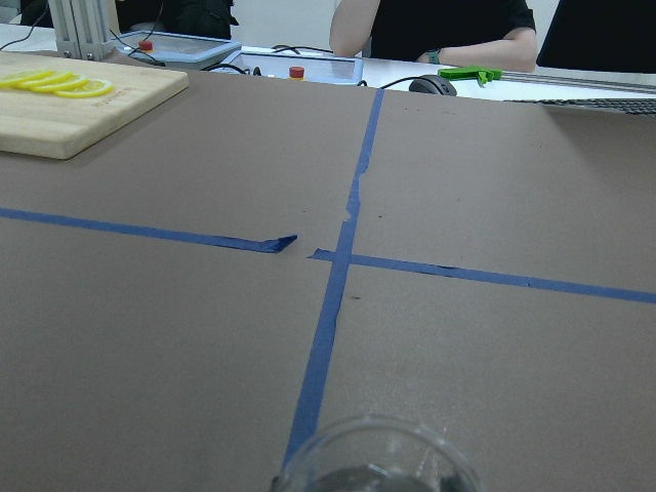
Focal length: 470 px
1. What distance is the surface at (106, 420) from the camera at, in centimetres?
19.0 centimetres
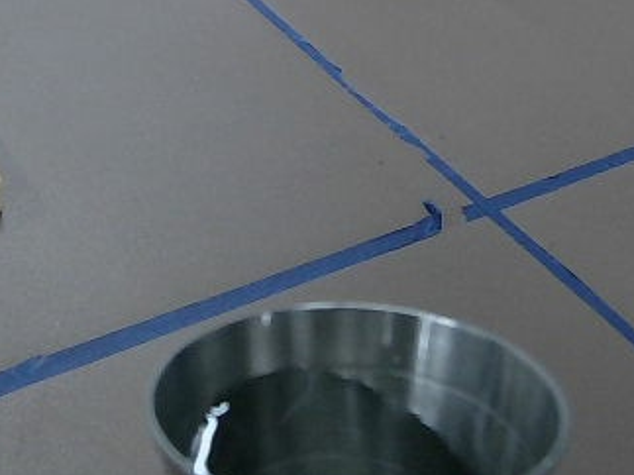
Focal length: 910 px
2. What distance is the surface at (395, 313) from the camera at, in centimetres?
17.0 centimetres
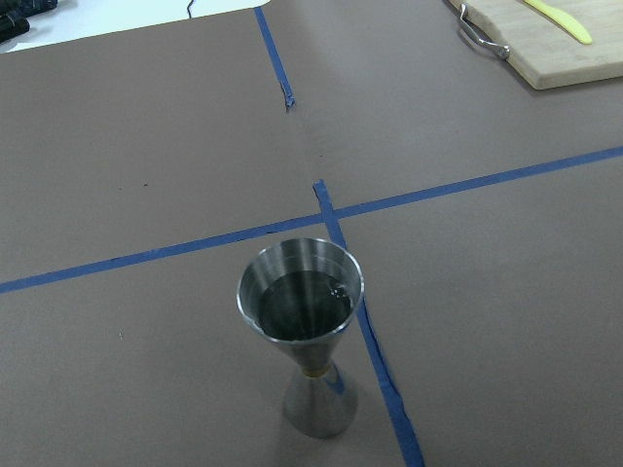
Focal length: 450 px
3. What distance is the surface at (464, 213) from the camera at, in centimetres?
34.2 centimetres
